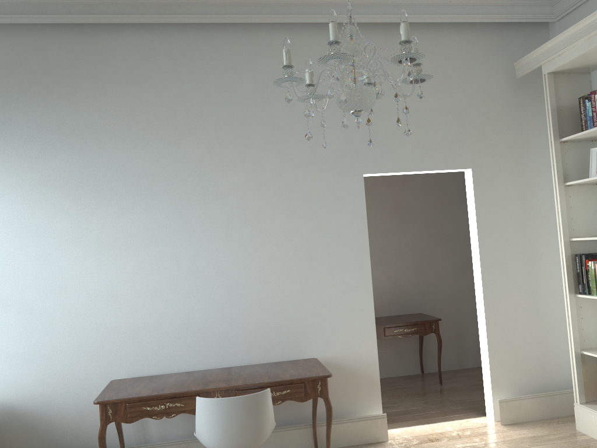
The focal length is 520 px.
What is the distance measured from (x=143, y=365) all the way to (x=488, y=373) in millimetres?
2648

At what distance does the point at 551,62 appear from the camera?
3779 mm

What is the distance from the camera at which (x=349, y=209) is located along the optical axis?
13.0 feet

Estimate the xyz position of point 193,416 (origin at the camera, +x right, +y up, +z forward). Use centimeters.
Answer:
(-75, -138, 370)

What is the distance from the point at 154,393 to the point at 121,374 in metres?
0.67

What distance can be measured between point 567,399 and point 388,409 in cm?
143

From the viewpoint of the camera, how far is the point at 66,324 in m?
3.61

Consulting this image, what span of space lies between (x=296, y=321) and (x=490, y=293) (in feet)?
5.18

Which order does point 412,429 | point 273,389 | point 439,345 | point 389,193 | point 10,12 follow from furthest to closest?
point 389,193 > point 439,345 > point 412,429 > point 10,12 > point 273,389

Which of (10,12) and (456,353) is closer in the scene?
(10,12)

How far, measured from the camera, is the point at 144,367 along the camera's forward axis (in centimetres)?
367

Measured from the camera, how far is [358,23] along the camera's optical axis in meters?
4.08

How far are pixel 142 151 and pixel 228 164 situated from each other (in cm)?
62

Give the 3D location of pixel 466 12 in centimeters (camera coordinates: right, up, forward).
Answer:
(133, 168, 411)

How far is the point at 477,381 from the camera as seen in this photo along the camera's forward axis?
5216 mm

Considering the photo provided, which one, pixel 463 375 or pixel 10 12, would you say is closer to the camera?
pixel 10 12

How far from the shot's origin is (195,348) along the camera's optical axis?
147 inches

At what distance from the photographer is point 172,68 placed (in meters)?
3.83

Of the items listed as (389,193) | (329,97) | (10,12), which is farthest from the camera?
(389,193)

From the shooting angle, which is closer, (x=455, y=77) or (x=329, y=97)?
(x=329, y=97)

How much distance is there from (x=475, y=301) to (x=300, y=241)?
285cm

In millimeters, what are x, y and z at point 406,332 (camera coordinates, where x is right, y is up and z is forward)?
(1069, -1075, 5112)

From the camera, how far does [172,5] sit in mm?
3743
